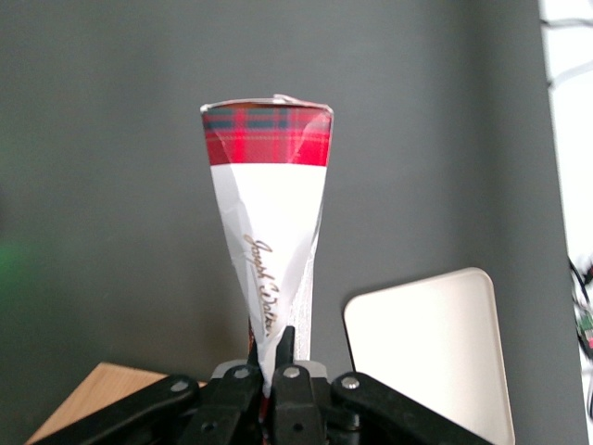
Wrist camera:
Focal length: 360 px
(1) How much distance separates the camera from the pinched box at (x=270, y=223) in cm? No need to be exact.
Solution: Roughly 12 centimeters.
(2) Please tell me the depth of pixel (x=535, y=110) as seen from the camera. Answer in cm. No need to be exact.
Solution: Roughly 60 centimeters.
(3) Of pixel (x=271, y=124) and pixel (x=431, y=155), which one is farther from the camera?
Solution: Pixel (x=431, y=155).
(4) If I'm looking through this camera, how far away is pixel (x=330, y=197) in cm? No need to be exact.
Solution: Roughly 60 centimeters.
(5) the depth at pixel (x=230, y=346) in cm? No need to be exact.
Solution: Roughly 62 centimeters.
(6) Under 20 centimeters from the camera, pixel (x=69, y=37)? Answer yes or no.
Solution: No.
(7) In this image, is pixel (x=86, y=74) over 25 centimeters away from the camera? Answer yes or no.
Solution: Yes.
